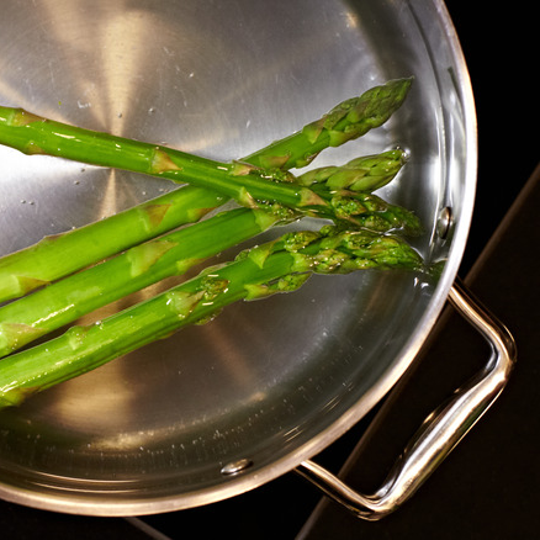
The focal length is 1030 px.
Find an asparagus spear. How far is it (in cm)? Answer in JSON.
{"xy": [163, 318], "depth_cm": 33.7}
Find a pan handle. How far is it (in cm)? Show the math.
Position in the image: (434, 425)
Edges: (358, 514), (508, 332)
Size in pixels = sqrt((508 - 358)^2 + (514 - 332)^2) = 236 px
True size ≈ 8.0 cm
Depth = focal length * true size / size in pixels = 1030 * 8.0 / 236 = 34.9 cm
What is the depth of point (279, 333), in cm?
38.0
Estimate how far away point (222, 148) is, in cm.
37.8
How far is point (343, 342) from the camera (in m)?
0.379
